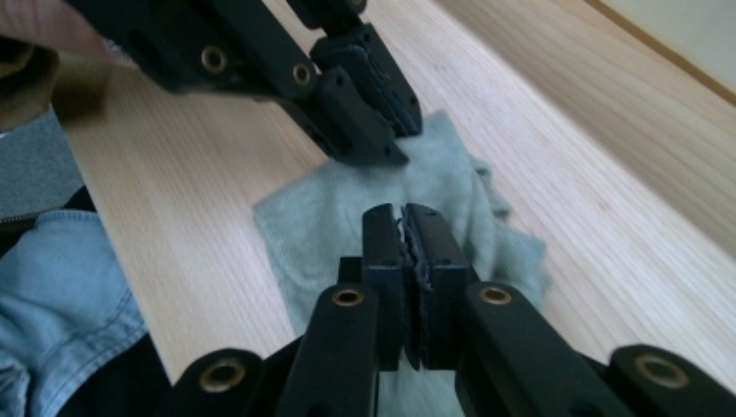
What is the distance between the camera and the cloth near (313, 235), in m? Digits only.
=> 0.116
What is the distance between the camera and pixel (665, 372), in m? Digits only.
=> 0.050
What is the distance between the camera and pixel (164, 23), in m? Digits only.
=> 0.068
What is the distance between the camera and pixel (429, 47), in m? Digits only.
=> 0.160
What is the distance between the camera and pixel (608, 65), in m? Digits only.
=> 0.144
